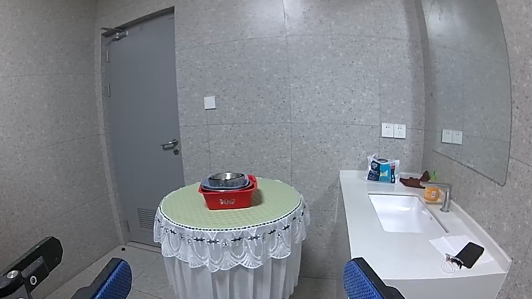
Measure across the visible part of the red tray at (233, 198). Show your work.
Real span ≈ 18.0 cm
Edges: (205, 200), (254, 189)
Span in pixels = sqrt((254 - 205)^2 + (200 - 189)^2) = 50 px
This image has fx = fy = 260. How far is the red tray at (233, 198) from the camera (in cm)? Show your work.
Depth = focal length * real span / span in pixels = 260 * 18.0 / 50 = 93.6 cm
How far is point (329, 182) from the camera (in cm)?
158.7
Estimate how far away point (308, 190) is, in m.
1.652
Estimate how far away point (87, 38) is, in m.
1.729
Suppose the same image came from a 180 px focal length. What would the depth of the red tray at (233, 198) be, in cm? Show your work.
Depth = focal length * real span / span in pixels = 180 * 18.0 / 50 = 64.8 cm
